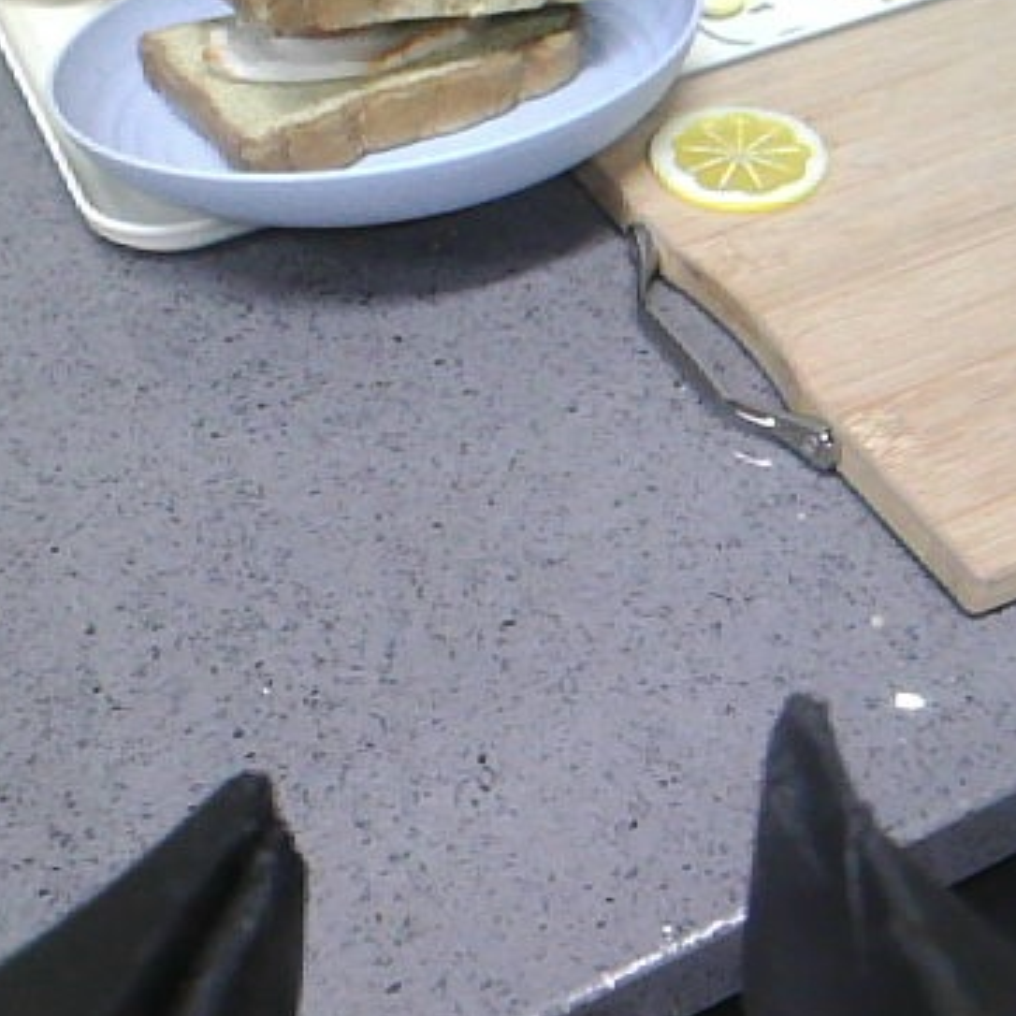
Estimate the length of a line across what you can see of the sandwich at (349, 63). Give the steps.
Actual span ≈ 15.3 cm
Edge pixels: (144, 63), (579, 63)
Apparent span = 579 - 144 = 435 px
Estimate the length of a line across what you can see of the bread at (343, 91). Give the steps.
Actual span ≈ 13.5 cm
Edge pixels: (168, 99), (561, 82)
Apparent span = √((561 - 168)² + (99 - 82)²) = 393 px
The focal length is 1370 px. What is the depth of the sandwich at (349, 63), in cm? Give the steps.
Distance = focal length × actual span / apparent span = 1370 × 15.3 / 435 = 48.2 cm
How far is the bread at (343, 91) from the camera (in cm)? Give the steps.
Distance = focal length × actual span / apparent span = 1370 × 13.5 / 393 = 47.1 cm
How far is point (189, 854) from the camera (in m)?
0.100
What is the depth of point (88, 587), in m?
0.371
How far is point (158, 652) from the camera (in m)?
0.354
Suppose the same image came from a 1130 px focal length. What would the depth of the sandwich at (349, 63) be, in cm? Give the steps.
Distance = focal length × actual span / apparent span = 1130 × 15.3 / 435 = 39.7 cm
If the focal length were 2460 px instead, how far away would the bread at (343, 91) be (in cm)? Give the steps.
Distance = focal length × actual span / apparent span = 2460 × 13.5 / 393 = 84.5 cm
